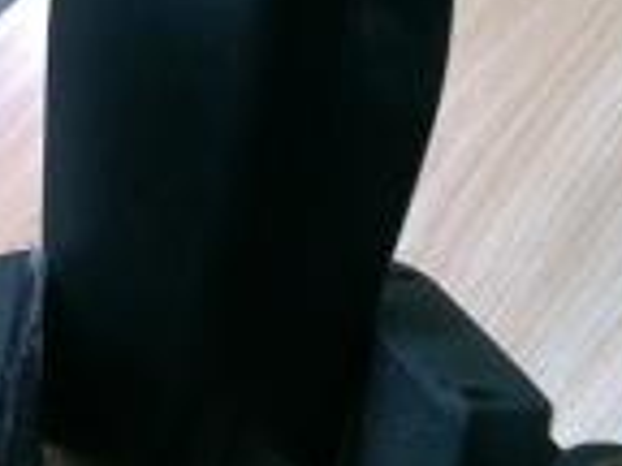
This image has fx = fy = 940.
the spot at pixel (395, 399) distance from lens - 86 millimeters
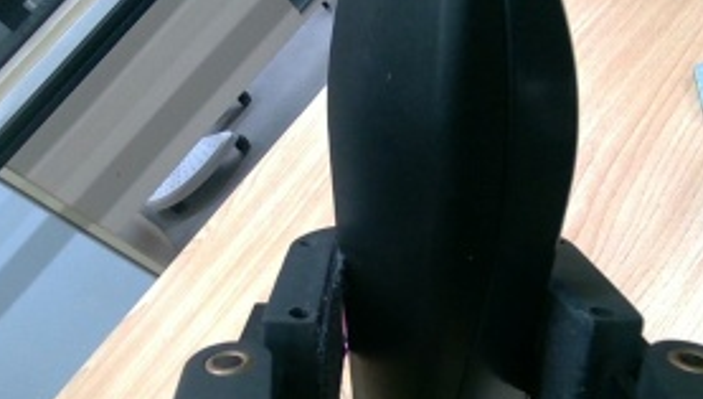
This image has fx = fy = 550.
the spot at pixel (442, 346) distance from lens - 78 millimeters
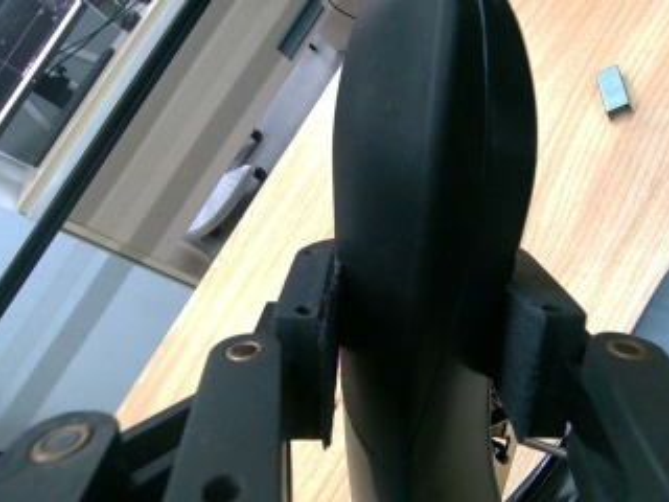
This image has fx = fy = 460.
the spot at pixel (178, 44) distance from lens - 1085 millimeters
